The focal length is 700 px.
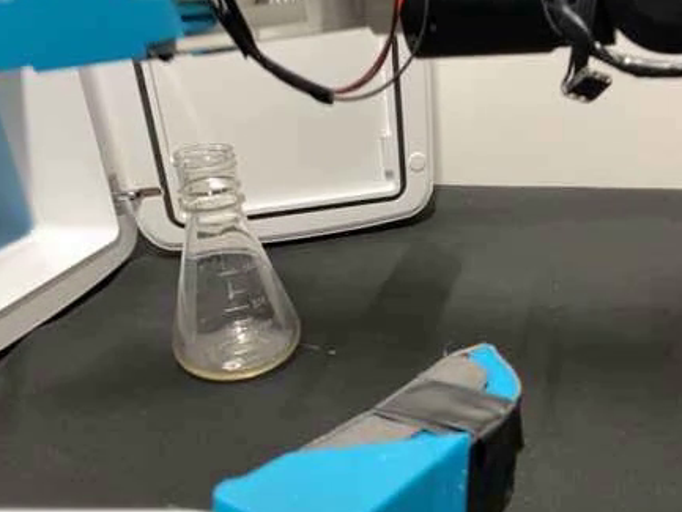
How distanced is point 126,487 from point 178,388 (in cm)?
8.5

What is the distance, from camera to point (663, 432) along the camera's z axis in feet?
1.090

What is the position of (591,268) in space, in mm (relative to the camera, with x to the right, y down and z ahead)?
(186, 9, 513)

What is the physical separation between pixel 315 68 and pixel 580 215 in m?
0.261

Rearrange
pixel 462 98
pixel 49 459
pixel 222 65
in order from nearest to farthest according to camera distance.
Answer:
pixel 49 459 → pixel 222 65 → pixel 462 98

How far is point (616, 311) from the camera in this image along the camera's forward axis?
44.9 centimetres

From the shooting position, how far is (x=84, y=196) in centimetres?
58.7

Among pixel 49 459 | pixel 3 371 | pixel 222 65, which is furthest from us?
pixel 222 65

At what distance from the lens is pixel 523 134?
680 mm

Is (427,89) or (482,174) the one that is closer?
(427,89)

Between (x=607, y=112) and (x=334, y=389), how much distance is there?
41.3cm

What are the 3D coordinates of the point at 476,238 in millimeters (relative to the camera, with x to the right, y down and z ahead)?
(115, -15, 590)

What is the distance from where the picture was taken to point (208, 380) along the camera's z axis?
0.420 meters

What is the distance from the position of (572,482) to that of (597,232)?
315 mm

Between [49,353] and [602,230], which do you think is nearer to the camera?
[49,353]

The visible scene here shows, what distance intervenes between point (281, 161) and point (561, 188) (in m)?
0.283

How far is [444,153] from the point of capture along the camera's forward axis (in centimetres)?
71.1

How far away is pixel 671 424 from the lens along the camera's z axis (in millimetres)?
338

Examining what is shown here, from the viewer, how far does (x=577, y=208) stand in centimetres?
63.1

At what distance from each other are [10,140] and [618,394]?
494 millimetres

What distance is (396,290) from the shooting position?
50.9 cm

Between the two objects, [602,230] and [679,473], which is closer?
[679,473]

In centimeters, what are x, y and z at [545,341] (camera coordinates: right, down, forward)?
(12.6, 5.2, 42.3)
